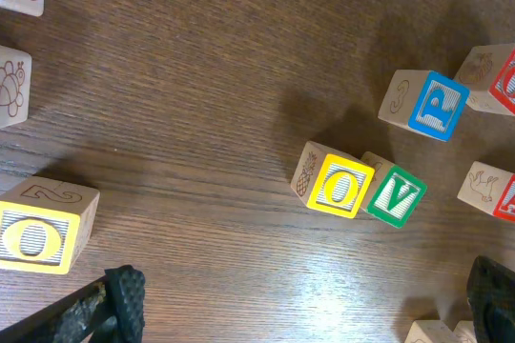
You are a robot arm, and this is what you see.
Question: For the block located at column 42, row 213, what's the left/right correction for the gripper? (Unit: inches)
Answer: left 4.0

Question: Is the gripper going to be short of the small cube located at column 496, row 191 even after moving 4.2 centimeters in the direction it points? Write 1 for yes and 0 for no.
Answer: 1

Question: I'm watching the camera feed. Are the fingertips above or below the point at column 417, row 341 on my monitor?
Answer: above

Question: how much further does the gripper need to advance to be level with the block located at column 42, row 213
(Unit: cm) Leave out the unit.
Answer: 3.3

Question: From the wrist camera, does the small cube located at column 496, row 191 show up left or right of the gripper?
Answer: right

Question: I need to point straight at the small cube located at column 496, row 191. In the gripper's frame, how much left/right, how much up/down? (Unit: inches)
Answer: right 5.2, down 1.1

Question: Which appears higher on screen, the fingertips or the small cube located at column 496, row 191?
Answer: the small cube located at column 496, row 191

